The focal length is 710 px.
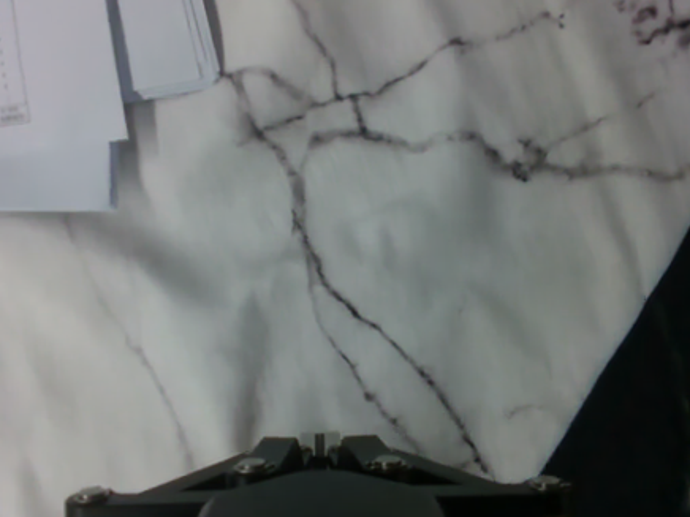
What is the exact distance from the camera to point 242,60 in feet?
1.07

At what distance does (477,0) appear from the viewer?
1.084 ft

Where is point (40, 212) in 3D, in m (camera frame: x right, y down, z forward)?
(-0.139, -0.021, 0.326)

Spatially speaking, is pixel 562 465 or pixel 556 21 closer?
pixel 556 21

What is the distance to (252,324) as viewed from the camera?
0.34 m

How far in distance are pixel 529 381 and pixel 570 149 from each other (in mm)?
114

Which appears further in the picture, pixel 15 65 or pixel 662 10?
pixel 662 10

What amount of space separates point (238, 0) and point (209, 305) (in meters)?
0.14

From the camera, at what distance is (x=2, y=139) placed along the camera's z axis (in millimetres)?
312

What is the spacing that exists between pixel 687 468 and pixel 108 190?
12.13 inches

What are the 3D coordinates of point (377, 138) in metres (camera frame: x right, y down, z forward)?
(0.015, -0.056, 0.334)

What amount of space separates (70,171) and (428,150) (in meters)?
0.16

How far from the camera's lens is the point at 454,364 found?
1.141 feet

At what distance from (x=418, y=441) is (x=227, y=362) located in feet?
0.33

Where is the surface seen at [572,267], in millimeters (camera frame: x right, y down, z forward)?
(109, 5, 346)

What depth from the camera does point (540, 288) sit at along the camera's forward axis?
0.35 metres

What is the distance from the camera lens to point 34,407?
1.107ft

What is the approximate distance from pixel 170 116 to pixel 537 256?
0.606ft

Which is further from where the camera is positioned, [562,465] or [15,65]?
[562,465]

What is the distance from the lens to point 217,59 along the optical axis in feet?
1.06

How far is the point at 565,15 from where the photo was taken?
1.095 ft
